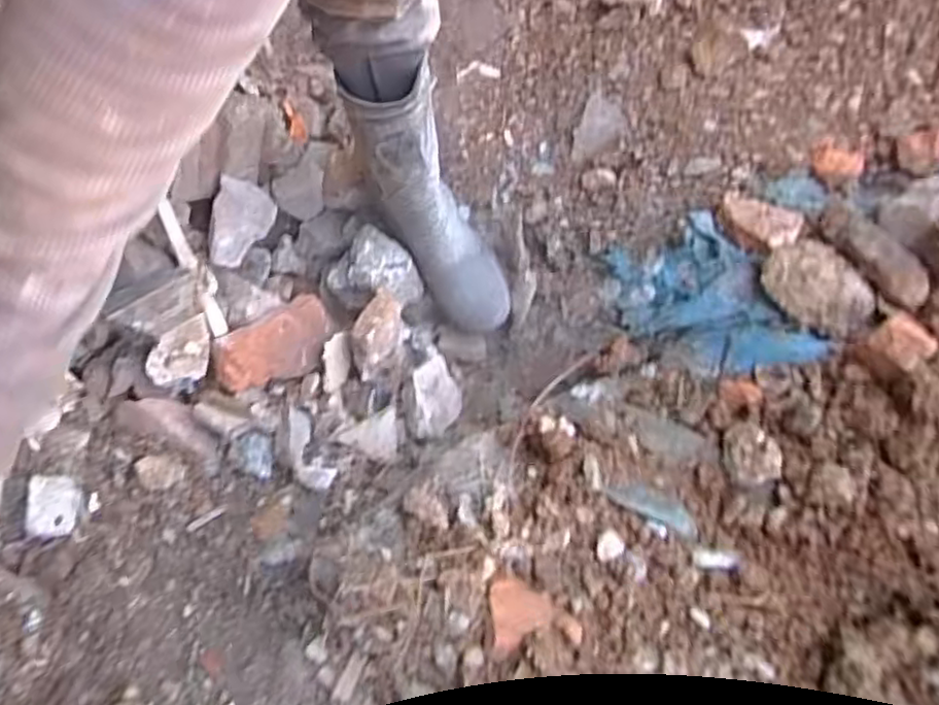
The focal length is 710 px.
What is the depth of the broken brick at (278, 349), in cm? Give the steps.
Opposite edges: (216, 379), (329, 319)
True size ≈ 15.7 cm
Size in pixels = √((329 − 216)² + (379 − 319)²) = 128 px
Distance = focal length × true size / size in pixels = 710 × 15.7 / 128 = 87.1 cm
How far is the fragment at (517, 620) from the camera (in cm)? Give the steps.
Opposite edges: (505, 576), (505, 654)
True size ≈ 7.2 cm
Size in pixels = 654 − 576 = 78 px
Distance = focal length × true size / size in pixels = 710 × 7.2 / 78 = 65.5 cm
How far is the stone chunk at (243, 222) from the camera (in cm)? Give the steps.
Opposite edges: (230, 175), (230, 269)
True size ≈ 12.6 cm
Size in pixels = 269 − 175 = 94 px
Distance = focal length × true size / size in pixels = 710 × 12.6 / 94 = 95.2 cm
